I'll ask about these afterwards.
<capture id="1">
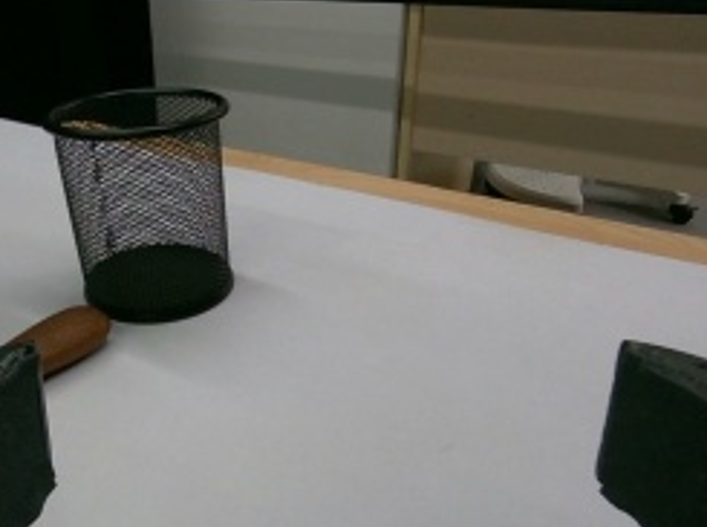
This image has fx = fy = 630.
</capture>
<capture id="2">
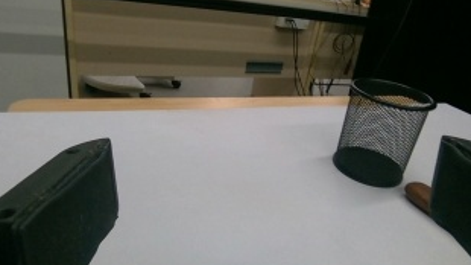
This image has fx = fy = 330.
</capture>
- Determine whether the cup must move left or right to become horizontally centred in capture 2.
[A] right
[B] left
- B
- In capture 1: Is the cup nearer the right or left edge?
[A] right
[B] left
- B
